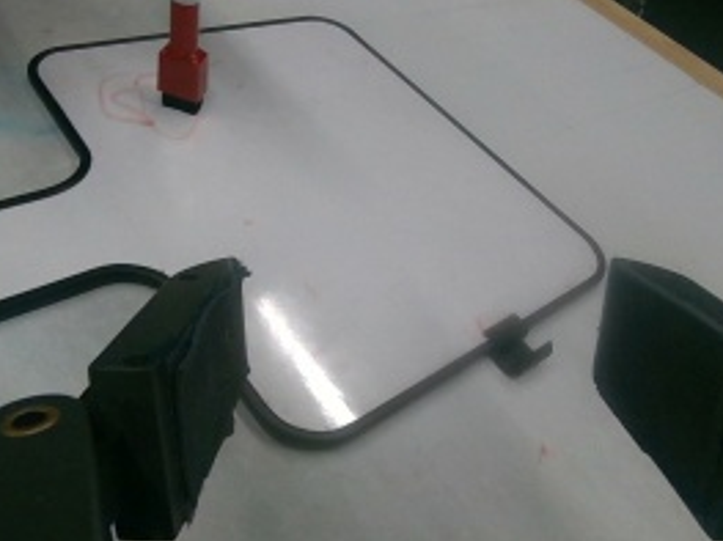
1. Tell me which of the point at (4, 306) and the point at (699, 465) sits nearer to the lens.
the point at (699, 465)
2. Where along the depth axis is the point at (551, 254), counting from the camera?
23.6 centimeters
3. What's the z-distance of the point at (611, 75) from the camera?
37.3 centimeters
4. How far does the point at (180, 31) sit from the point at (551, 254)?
16.2 centimeters
